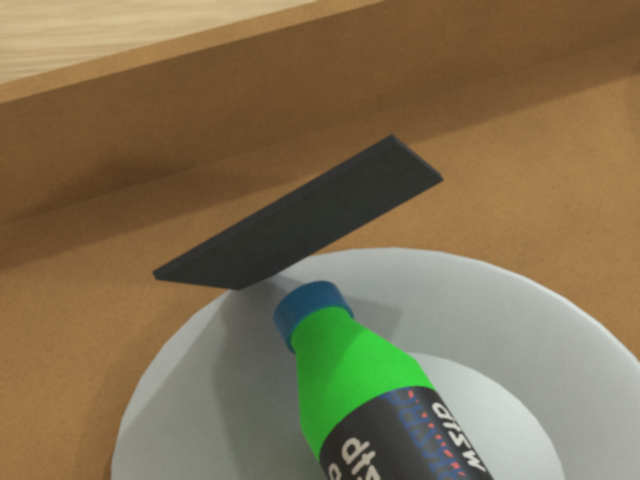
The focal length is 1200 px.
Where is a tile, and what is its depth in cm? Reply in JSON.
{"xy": [306, 219], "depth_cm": 45.2}
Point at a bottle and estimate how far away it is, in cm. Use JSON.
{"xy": [367, 398], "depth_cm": 42.7}
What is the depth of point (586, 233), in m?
0.566
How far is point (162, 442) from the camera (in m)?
0.467
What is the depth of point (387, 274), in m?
0.527
